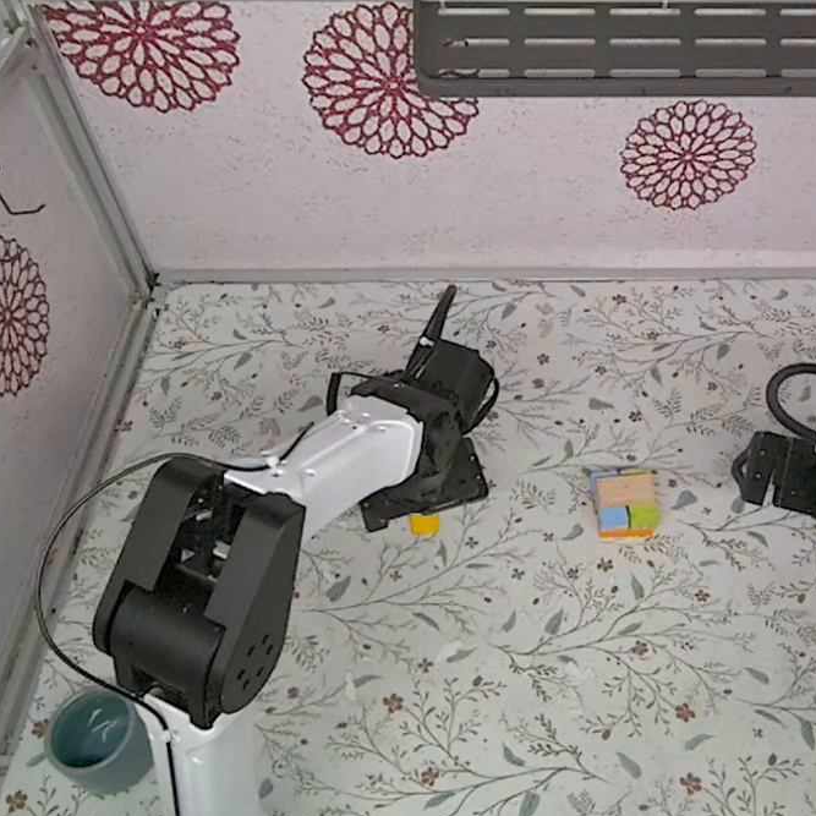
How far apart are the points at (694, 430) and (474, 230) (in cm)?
40.7
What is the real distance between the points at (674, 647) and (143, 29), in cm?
87.1
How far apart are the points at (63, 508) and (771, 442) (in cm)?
81.0
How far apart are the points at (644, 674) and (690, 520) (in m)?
0.184
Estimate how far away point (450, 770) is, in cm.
83.8
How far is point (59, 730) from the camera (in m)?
0.795
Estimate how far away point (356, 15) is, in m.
1.000
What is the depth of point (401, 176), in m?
1.164
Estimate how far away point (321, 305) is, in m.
1.215
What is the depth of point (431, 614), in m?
0.934
